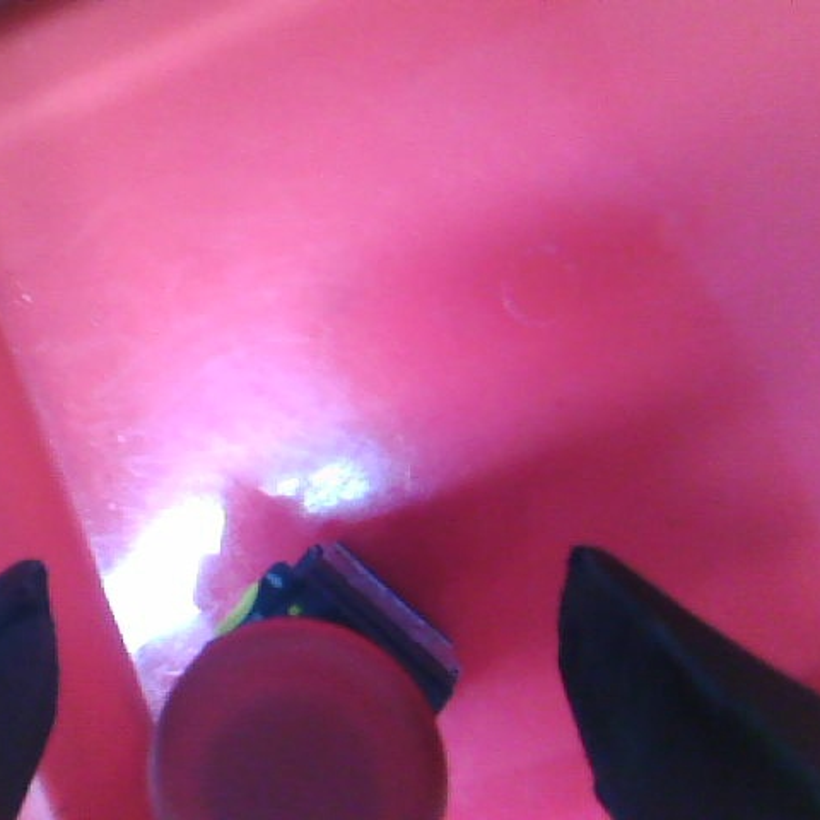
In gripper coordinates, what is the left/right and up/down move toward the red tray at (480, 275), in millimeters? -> Shift 34 millimeters right and 31 millimeters up.
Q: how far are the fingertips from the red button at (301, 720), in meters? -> roughly 0.018 meters
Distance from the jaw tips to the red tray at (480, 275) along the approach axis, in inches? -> 3.0 inches.
